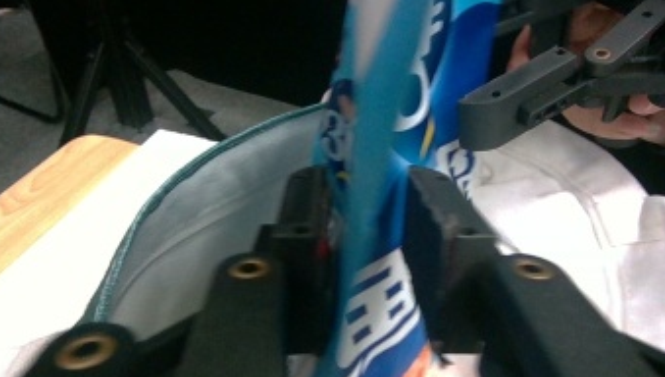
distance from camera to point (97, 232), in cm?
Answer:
Estimated at 31.8 cm.
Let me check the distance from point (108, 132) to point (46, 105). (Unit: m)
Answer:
That's roughly 0.295 m.
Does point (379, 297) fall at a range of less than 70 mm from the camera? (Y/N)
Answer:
N
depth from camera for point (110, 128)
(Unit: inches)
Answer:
It's roughly 52.5 in from the lens.
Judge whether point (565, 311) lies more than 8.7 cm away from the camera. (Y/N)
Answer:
N
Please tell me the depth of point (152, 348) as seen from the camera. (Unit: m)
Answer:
Roughly 0.063 m.
